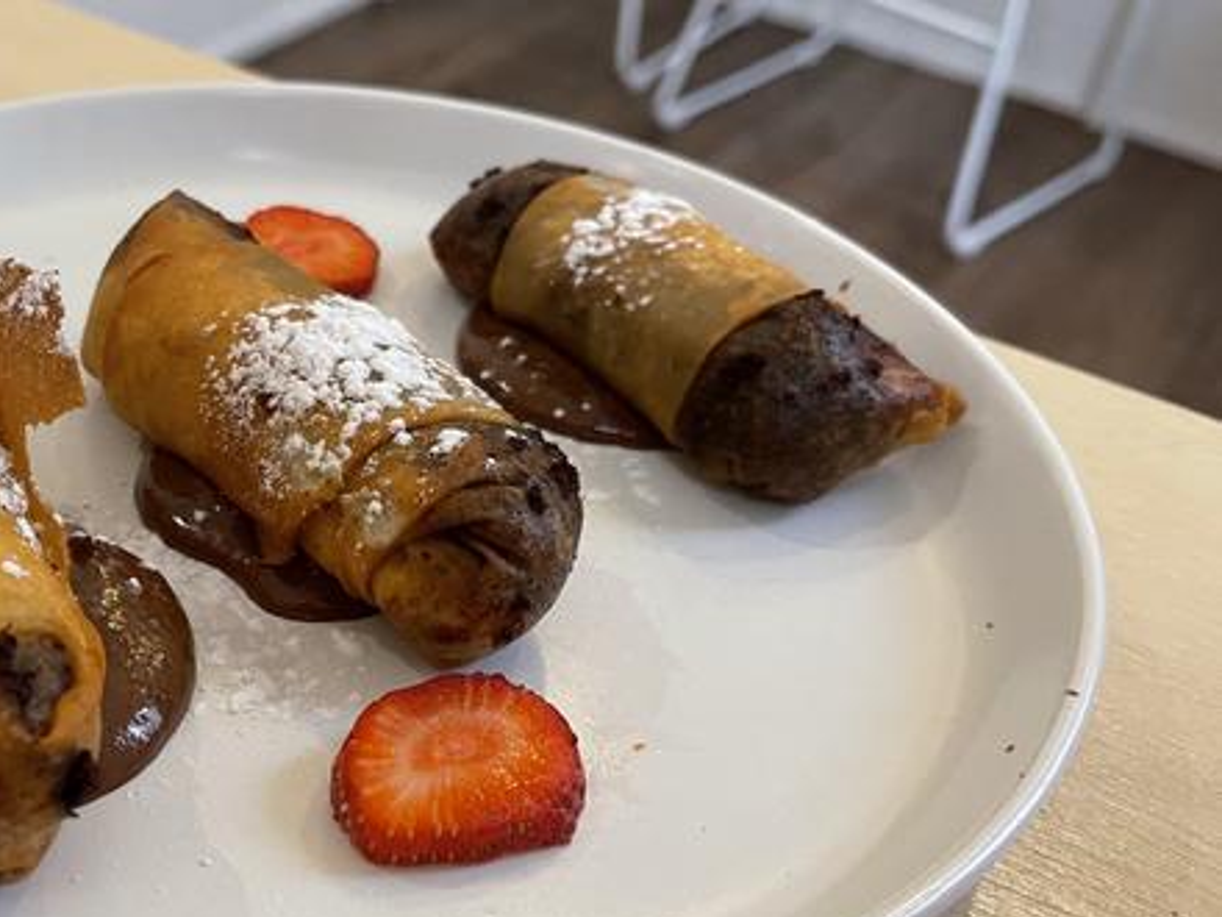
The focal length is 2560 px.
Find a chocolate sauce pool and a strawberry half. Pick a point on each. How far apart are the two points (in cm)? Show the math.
Chocolate sauce pool: pixel (126, 701), depth ≈ 36.0 cm
Strawberry half: pixel (456, 773), depth ≈ 34.9 cm
Gap in the image plane ≈ 4.7 cm
Depth gap = 36.0 - 34.9 = 1.1 cm
Straight-line distance = √(gap in the image plane² + depth gap²) = √(4.7² + 1.1²) = 4.8 cm
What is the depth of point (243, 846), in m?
0.347
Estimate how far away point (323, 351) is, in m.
0.391
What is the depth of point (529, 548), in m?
0.367
